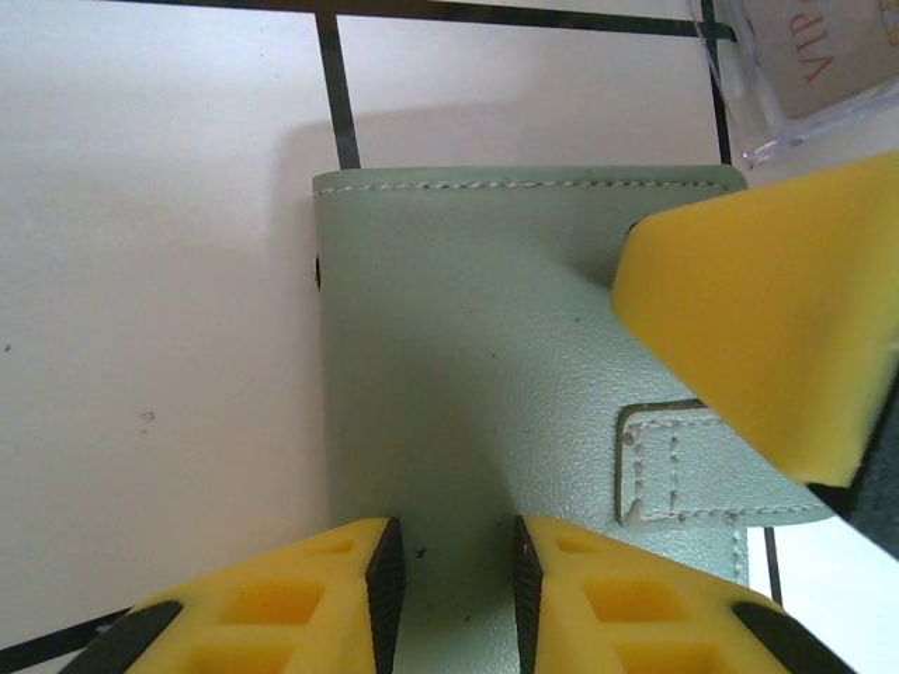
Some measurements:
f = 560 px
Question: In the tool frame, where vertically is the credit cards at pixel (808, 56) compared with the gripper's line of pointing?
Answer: 2.9 inches up

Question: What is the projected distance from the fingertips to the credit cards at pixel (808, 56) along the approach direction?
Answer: 3.2 inches

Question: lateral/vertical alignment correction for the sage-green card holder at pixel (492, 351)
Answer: 0.2 inches right / 1.2 inches up

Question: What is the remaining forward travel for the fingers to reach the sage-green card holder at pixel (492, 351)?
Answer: 0.5 inches

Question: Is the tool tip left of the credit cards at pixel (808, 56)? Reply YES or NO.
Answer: YES

